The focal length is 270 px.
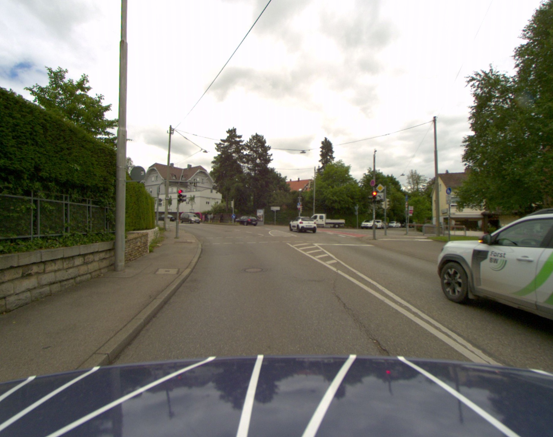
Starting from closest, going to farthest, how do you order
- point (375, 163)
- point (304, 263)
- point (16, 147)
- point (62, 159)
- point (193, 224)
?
point (16, 147), point (62, 159), point (304, 263), point (375, 163), point (193, 224)

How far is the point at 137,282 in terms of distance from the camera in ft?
20.8

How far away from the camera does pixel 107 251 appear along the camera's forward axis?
21.6 ft

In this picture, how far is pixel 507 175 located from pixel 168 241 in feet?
53.9

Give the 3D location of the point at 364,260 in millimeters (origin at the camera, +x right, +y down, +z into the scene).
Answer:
(3268, 1566, 10484)

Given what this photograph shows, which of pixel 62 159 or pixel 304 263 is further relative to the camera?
pixel 304 263

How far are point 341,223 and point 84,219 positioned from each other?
3973cm

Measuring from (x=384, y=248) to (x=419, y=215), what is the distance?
37642 millimetres

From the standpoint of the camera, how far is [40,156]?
173 inches

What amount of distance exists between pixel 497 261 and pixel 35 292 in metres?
7.18

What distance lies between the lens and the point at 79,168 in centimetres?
548

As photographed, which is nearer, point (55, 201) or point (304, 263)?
point (55, 201)

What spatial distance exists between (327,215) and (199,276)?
40.4 metres

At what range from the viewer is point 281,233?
79.3 ft

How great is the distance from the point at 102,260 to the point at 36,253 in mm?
2034

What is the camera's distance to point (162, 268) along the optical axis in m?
8.13

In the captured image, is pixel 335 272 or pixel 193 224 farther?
pixel 193 224

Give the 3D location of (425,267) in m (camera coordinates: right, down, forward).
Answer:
(4.91, 1.63, 9.41)

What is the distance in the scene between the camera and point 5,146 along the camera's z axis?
3766 millimetres

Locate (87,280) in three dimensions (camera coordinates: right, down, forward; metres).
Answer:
(-4.19, 1.37, 5.81)

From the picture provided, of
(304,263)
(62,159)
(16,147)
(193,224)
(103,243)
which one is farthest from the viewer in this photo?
(193,224)

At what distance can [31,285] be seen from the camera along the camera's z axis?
4241mm

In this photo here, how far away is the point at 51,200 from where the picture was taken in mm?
5007
